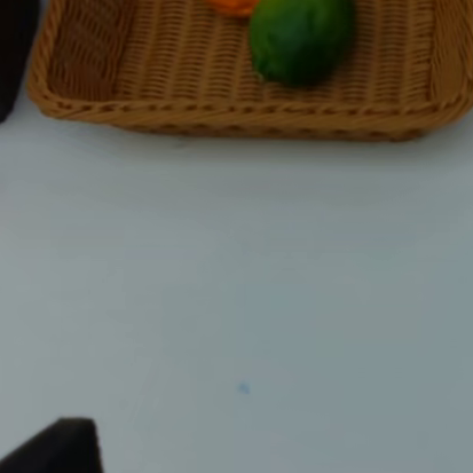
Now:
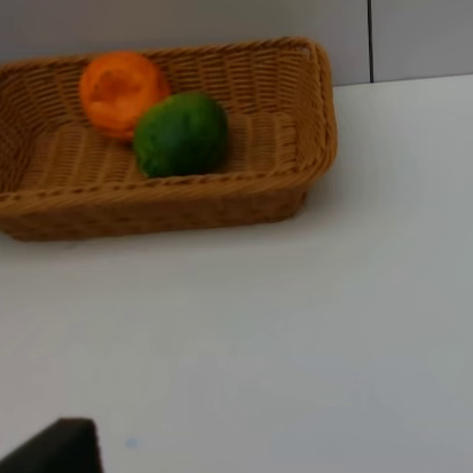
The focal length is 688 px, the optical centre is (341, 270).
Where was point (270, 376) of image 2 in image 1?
[382, 339]
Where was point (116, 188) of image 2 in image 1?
[232, 109]
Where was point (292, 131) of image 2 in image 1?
[429, 16]
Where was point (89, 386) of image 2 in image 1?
[200, 321]
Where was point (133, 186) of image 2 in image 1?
[250, 108]
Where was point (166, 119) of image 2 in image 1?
[289, 15]
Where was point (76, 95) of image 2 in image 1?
out of view
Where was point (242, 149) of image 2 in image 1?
[368, 37]
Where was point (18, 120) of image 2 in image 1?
out of view
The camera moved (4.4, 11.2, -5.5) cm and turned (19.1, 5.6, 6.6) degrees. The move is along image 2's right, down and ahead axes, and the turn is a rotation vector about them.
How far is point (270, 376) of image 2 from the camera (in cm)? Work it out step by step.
Same point in image 1: (382, 339)
Lens distortion: small
Corrected for the turn = (382, 339) rotated by (-19.1, -5.6, -6.6) degrees = (337, 586)
Disparity in y = 586 - 376 = 210 px
Pixels from centre = 586 - 270 = 316 px
Depth = (focal length * move down - pixels from centre * move ahead) / disparity = (688 * 11.2 - 316 * (-5.5)) / 210 = (7705.6 - (-1738)) / 210 = 9443.6 / 210 = 45.0 cm
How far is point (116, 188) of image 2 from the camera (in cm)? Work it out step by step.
Same point in image 1: (232, 109)
Lens distortion: small
Corrected for the turn = (232, 109) rotated by (-19.1, -5.6, -6.6) degrees = (159, 358)
Disparity in y = 358 - 188 = 170 px
Pixels from centre = 358 - 270 = 88 px
Depth = (focal length * move down - pixels from centre * move ahead) / disparity = (688 * 11.2 - 88 * (-5.5)) / 170 = (7705.6 - (-484)) / 170 = 8189.6 / 170 = 48.2 cm
